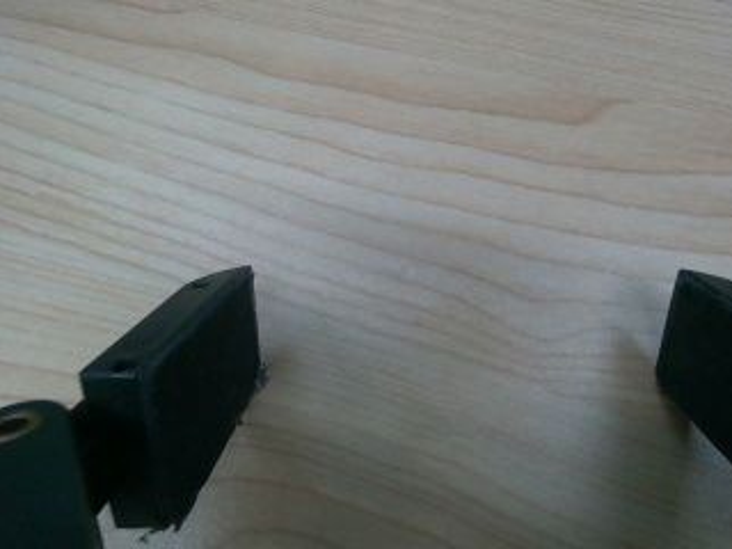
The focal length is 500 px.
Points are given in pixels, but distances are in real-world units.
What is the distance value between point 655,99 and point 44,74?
17.5 cm

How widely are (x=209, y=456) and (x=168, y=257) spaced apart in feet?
0.194

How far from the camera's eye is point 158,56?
0.153 metres

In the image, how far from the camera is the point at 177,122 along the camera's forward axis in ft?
0.458

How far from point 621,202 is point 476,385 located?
59 mm

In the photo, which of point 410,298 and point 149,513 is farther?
point 410,298

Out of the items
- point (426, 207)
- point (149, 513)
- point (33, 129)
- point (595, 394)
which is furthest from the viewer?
point (33, 129)

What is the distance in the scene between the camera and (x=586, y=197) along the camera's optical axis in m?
0.117

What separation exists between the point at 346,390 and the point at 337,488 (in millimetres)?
18

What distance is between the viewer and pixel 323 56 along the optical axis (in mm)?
147

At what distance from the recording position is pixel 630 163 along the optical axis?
12.1 centimetres

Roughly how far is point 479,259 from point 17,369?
10.2 cm

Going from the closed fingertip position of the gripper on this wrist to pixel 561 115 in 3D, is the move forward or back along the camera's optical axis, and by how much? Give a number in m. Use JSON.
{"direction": "forward", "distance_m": 0.019}

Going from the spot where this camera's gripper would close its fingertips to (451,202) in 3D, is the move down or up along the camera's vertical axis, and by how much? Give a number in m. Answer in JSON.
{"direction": "up", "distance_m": 0.024}

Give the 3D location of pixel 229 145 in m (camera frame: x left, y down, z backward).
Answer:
(0.035, -0.034, -0.134)

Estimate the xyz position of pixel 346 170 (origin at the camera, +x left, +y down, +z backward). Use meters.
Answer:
(0.005, -0.026, -0.127)

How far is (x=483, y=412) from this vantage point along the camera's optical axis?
97 millimetres

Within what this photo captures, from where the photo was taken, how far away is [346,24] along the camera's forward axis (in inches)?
6.04

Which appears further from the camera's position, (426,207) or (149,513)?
(426,207)

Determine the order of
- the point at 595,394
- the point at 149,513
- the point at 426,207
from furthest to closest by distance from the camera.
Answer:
the point at 426,207, the point at 595,394, the point at 149,513

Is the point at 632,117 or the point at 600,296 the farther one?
the point at 632,117

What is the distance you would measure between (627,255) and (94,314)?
12.0cm

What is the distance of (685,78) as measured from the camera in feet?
0.435

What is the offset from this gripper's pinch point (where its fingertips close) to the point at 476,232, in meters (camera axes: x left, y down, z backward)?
(-0.008, -0.016, -0.004)

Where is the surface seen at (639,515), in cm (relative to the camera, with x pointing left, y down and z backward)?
(-4.9, 4.4, -8.5)

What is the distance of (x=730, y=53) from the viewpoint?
13.6cm

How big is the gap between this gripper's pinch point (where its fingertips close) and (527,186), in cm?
3.7
